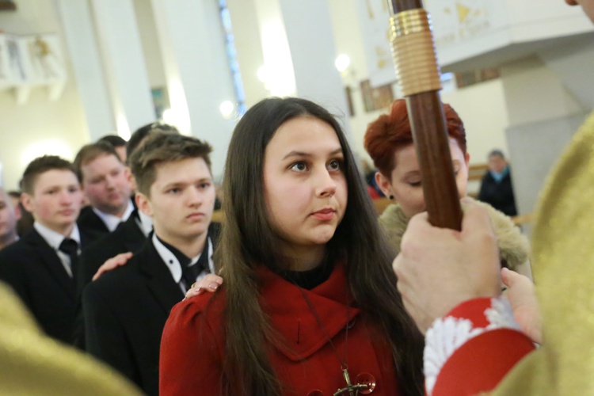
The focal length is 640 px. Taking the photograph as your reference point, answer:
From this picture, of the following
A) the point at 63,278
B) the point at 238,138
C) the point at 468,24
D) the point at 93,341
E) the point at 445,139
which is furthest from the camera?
the point at 468,24

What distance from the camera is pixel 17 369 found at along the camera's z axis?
50 cm

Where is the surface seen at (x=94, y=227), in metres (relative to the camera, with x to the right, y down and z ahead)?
(-1.64, 0.24, 5.15)

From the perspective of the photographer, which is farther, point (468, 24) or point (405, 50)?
point (468, 24)

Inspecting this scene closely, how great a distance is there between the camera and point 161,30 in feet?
36.1

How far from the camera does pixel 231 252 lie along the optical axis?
1.89 m

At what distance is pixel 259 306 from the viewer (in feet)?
5.70

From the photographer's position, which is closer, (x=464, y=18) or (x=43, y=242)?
(x=43, y=242)

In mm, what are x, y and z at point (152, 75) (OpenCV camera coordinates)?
(-4678, -3960, 20609)

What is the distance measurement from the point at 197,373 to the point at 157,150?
1.72 m

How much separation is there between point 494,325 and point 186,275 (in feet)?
7.68

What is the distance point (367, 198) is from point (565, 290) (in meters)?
1.37

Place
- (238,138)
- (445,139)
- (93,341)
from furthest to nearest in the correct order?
1. (93,341)
2. (238,138)
3. (445,139)

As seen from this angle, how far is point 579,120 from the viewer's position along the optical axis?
6914 millimetres

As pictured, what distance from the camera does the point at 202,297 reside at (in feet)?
6.05

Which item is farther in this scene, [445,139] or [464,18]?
[464,18]

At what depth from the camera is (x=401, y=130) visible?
7.54 ft

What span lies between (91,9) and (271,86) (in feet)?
38.3

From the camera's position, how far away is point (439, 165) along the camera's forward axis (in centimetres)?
104

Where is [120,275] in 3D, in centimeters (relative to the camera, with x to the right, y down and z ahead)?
(-83, 36, 300)

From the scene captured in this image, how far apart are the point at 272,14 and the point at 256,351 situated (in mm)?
5724

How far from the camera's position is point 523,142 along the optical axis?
24.2ft

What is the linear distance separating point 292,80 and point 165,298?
4.12 m
